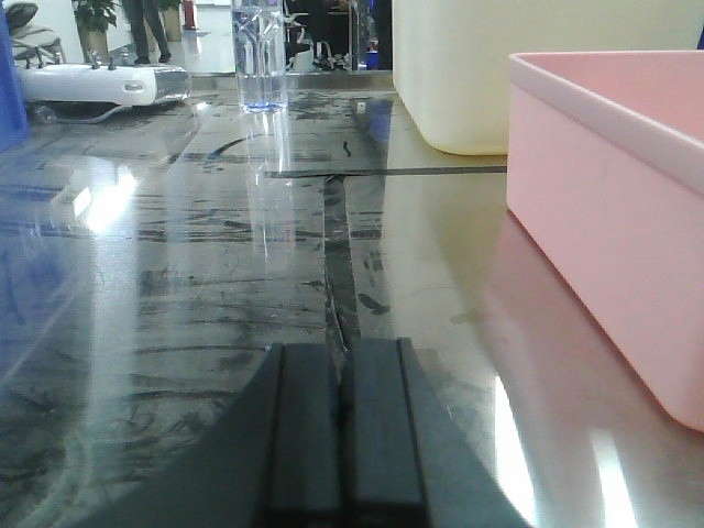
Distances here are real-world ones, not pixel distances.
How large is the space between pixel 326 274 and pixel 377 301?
0.04 m

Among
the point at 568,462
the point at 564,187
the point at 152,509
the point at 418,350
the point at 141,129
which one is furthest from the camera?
the point at 141,129

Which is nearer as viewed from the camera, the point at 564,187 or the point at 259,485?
the point at 259,485

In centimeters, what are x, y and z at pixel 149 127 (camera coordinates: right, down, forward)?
(-21.3, -12.6, 60.9)

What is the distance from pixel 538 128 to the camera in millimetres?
316

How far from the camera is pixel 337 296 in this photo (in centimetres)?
28.4

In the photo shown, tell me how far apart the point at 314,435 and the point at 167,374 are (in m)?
0.17

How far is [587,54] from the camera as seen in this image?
0.35m

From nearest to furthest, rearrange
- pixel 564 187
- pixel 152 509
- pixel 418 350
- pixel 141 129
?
1. pixel 152 509
2. pixel 418 350
3. pixel 564 187
4. pixel 141 129

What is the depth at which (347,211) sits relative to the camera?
1.274ft

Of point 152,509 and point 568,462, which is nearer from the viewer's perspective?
point 152,509

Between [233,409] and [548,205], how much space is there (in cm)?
26.6

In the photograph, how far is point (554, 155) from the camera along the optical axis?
293mm

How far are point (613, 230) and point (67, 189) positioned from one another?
38.8 cm

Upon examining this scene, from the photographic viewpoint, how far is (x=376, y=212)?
0.39 m

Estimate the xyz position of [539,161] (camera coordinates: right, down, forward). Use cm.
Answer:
(11.6, -4.6, 31.8)

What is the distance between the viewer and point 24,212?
390 mm

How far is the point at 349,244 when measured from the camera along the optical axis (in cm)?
33.9

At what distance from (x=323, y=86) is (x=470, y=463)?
0.81m

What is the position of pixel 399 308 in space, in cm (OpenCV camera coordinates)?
(3.0, 3.5, 27.3)

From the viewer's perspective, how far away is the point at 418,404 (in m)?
0.09

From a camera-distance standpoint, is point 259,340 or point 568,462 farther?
point 259,340

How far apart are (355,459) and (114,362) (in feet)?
0.63
